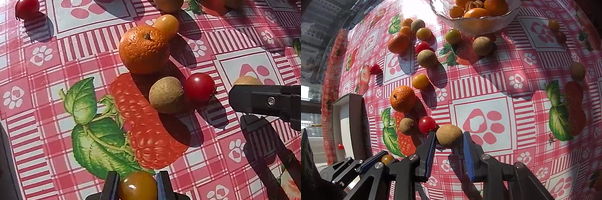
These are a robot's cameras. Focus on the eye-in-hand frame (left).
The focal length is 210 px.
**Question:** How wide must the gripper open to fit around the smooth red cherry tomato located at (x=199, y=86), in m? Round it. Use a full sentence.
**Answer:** The true width of the smooth red cherry tomato located at (x=199, y=86) is 0.02 meters.

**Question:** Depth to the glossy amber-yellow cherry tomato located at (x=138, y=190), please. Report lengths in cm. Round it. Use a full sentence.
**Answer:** From the lens, the glossy amber-yellow cherry tomato located at (x=138, y=190) is about 11 centimeters away.

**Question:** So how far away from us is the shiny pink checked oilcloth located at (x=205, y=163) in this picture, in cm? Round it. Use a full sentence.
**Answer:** The camera sees the shiny pink checked oilcloth located at (x=205, y=163) at a depth of 15 centimeters.

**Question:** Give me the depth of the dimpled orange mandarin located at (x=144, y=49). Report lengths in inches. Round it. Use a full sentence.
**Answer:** The range from the camera to the dimpled orange mandarin located at (x=144, y=49) is 5 inches.

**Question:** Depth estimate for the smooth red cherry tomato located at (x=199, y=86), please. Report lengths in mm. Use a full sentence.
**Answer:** Measured from the camera, the smooth red cherry tomato located at (x=199, y=86) is 146 millimeters away.

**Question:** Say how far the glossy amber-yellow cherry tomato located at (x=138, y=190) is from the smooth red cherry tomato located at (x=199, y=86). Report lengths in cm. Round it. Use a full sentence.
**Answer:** From the glossy amber-yellow cherry tomato located at (x=138, y=190) to the smooth red cherry tomato located at (x=199, y=86) it is 8 centimeters.

